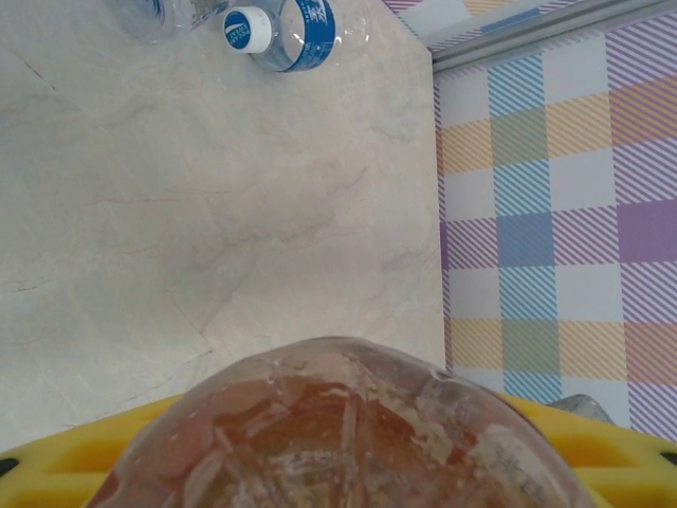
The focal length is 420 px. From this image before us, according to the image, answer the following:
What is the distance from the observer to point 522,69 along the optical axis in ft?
2.29

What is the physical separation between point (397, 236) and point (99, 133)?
1.289ft

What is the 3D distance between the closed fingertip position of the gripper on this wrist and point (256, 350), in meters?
0.26

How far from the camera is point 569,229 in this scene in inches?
25.77

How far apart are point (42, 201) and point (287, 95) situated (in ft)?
0.78

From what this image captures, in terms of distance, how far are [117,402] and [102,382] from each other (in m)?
0.02

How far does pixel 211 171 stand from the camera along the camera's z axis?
31.2 cm

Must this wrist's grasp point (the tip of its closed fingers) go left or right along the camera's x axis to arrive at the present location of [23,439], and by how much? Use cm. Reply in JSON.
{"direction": "left", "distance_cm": 15.6}

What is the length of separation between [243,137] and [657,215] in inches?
23.54

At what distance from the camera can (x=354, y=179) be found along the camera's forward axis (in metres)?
0.48

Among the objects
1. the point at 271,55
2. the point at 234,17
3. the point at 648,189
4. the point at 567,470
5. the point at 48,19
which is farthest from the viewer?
the point at 648,189

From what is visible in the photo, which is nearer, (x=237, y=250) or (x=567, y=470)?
(x=567, y=470)

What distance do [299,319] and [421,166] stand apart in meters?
0.37

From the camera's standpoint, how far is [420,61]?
0.67 m

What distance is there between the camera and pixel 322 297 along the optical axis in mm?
417

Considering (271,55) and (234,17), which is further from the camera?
(271,55)

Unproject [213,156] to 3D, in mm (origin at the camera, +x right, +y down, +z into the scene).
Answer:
(-90, -75, 313)

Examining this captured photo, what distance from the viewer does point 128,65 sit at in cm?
26.1

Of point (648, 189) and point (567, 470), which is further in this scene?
point (648, 189)

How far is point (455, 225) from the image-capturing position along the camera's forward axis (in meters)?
0.76

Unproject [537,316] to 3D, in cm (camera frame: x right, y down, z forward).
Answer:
(33.7, 10.1, 67.8)

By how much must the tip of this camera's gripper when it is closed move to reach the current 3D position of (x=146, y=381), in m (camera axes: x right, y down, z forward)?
(-0.118, 0.044, 0.168)

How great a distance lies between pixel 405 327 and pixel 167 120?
0.41m

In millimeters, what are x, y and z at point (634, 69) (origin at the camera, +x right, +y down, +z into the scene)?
(448, -276, 610)

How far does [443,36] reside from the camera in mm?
693

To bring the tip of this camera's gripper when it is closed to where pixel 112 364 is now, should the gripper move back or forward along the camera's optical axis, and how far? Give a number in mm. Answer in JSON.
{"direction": "forward", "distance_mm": 151}

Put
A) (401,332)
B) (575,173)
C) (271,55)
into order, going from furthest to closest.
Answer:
(575,173)
(401,332)
(271,55)
